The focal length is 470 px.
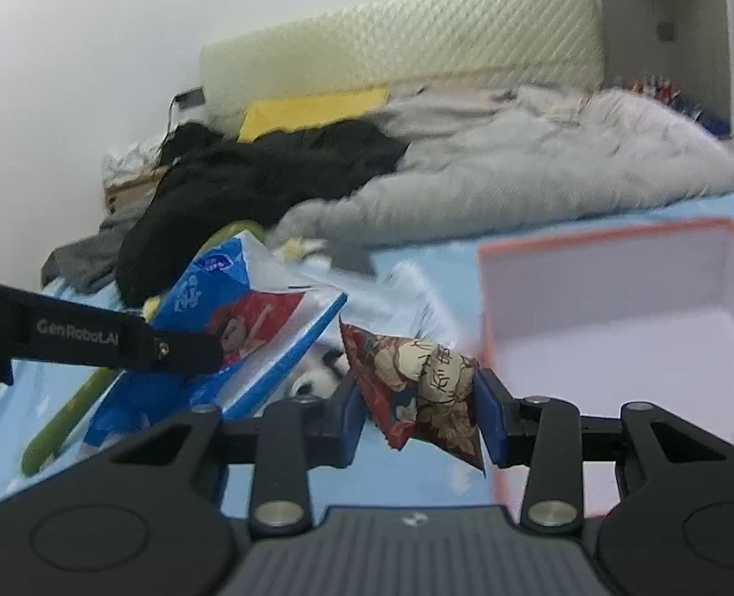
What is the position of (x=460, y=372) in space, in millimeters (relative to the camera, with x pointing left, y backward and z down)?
(-27, -133, 22)

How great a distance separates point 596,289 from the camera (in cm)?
47.5

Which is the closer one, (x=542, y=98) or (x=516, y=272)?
(x=516, y=272)

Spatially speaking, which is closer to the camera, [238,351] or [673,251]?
[238,351]

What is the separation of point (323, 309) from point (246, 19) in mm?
2137

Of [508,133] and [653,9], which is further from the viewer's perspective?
[653,9]

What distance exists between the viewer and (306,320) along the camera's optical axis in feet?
0.760

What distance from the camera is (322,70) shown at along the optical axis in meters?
1.851

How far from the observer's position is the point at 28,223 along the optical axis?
1440 mm

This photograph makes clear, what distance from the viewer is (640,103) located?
105.7 cm

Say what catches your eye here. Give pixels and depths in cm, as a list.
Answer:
- red patterned pouch [415, 389]: 13.3 cm
- open orange box [693, 319]: 44.8 cm

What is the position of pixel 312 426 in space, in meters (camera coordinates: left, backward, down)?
(0.012, -0.098, 0.028)

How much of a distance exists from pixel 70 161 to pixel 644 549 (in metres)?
2.153

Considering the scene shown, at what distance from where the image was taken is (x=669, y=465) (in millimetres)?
60

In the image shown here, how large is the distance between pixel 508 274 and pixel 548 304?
6.3cm

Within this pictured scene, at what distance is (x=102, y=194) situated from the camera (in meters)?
1.860

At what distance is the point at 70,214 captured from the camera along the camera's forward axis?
167.7 cm

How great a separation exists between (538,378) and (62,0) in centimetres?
236.8
